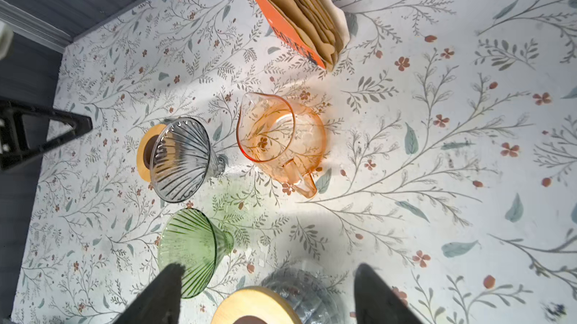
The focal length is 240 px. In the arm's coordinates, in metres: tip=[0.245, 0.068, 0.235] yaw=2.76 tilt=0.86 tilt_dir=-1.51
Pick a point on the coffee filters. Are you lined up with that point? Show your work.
Coffee filters: at (299, 8)
Spot straight below the gripper: (351, 235)
Offset right in the image ≈ -0.024 m
Offset up in the image ≈ 0.249 m
Image right, in the arm's axes = (cos(yaw), sin(yaw)) = (cos(2.76), sin(2.76)) = (-0.928, 0.372)
Image up, in the arm's axes = (-sin(yaw), cos(yaw)) = (-0.372, -0.928)
Move = offset right × image right + offset up × image up = -0.024 × (-0.928, 0.372) + 0.249 × (-0.372, -0.928) = (-0.070, -0.240) m
New position = tip + move = (0.245, 0.068) + (-0.070, -0.240) = (0.175, -0.172) m
Distance to move = √((-0.070)² + (-0.240)²) = 0.250 m
Lined up (within 0.02 m)? 0.250 ≥ 0.02, so no
